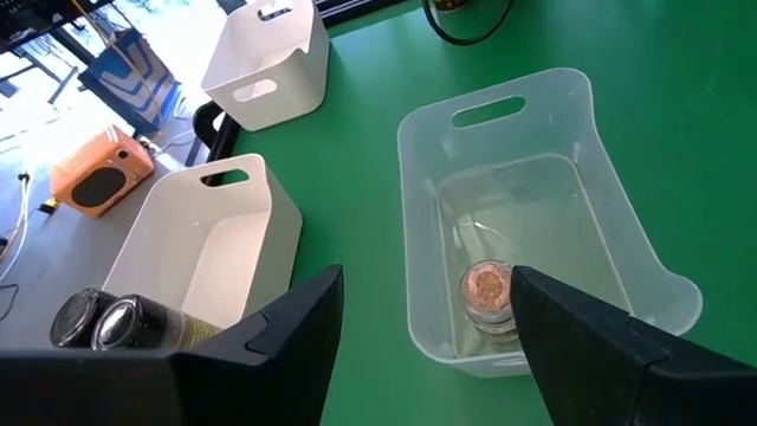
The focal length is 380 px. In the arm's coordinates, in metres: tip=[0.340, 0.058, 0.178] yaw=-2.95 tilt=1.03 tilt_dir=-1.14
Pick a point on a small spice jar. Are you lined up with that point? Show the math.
Small spice jar: at (485, 283)
Where the gripper would land if lowered vertically: (503, 403)
Gap right in the picture: about 0.008 m (as if seen from straight overhead; perspective puts the point's pixel left of the landing spot)
Gap up in the picture: about 0.057 m
Picture right, in the arm's axes = (cos(yaw), sin(yaw)) = (cos(-2.95), sin(-2.95)) = (-0.982, -0.190)
Picture up, in the arm's axes = (-sin(yaw), cos(yaw)) = (0.190, -0.982)
Move = gap right * picture right + gap up * picture up = 0.008 * (-0.982, -0.190) + 0.057 * (0.190, -0.982) = (0.003, -0.057) m
New position = tip + move = (0.340, 0.058) + (0.003, -0.057) = (0.343, 0.001) m
Distance to move = sqrt(0.003^2 + (-0.057)^2) = 0.057 m
Lined up (within 0.02 m)? 0.057 >= 0.02, so no
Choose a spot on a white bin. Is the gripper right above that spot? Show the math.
White bin: at (206, 256)
Where the gripper would land if lowered vertically: (503, 403)
Gap right in the picture: about -0.286 m
Gap up in the picture: about 0.164 m
Picture right, in the arm's axes = (cos(yaw), sin(yaw)) = (cos(-2.95), sin(-2.95)) = (-0.982, -0.190)
Picture up, in the arm's axes = (-sin(yaw), cos(yaw)) = (0.190, -0.982)
Move = gap right * picture right + gap up * picture up = -0.286 * (-0.982, -0.190) + 0.164 * (0.190, -0.982) = (0.312, -0.107) m
New position = tip + move = (0.340, 0.058) + (0.312, -0.107) = (0.652, -0.049) m
Distance to move = sqrt(0.312^2 + (-0.107)^2) = 0.330 m
Lined up (within 0.02 m)? 0.330 >= 0.02, so no
